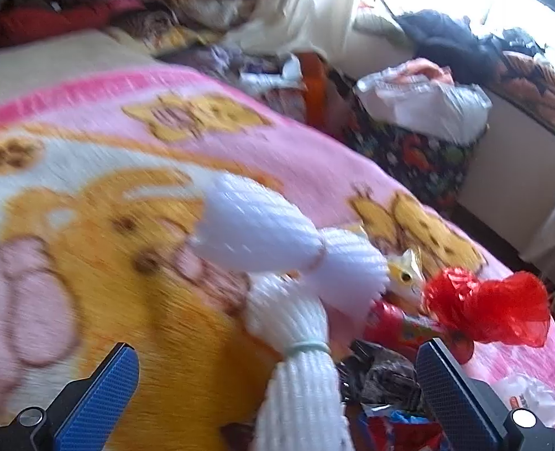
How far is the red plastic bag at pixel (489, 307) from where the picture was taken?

I'd say 7.6 inches.

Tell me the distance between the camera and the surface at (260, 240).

About 7.1 inches from the camera.

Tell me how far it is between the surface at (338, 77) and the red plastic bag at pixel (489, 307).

65.3 inches

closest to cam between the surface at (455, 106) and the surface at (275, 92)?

The closer one is the surface at (455, 106).

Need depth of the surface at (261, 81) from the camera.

47.6 inches.

